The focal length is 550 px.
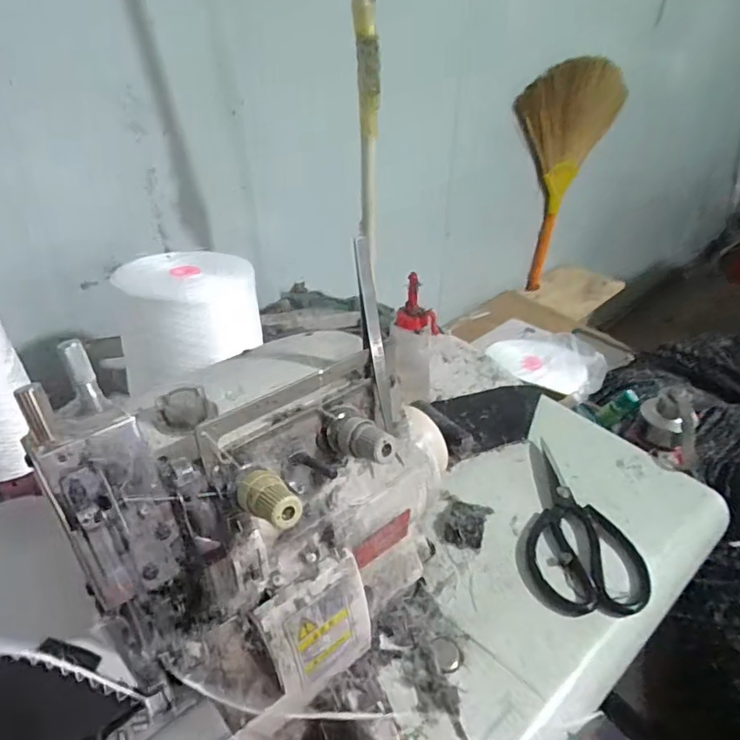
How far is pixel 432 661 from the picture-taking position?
0.398 meters

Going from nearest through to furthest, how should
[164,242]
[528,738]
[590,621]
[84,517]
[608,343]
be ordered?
[84,517], [528,738], [590,621], [164,242], [608,343]

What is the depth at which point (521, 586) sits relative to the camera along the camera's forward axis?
0.451m

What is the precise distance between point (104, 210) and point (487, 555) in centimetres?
56.9

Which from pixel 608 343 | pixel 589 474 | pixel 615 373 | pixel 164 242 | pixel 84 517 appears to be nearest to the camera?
pixel 84 517

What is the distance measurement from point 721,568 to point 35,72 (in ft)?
2.979

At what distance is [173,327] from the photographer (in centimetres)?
48.5

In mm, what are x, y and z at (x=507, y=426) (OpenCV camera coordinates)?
(148, 61, 590)

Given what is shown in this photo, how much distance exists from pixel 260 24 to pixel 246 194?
0.208 meters

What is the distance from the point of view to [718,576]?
2.020 feet

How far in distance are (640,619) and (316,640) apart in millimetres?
266

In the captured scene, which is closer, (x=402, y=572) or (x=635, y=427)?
(x=402, y=572)

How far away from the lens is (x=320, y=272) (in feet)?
2.824

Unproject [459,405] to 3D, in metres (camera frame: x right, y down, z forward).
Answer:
(0.098, 0.039, 0.599)

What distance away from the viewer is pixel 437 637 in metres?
0.414

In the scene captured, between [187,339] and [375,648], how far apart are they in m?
0.300

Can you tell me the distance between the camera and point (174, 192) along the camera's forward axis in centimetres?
69.8

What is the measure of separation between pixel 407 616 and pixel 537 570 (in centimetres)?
11.8

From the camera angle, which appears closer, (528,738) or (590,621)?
(528,738)

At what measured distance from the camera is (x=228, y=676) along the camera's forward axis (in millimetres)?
316

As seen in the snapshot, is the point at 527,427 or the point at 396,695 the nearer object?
the point at 396,695

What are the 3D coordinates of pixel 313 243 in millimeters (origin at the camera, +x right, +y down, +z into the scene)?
(-87, -196, 847)

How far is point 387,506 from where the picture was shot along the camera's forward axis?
0.380m
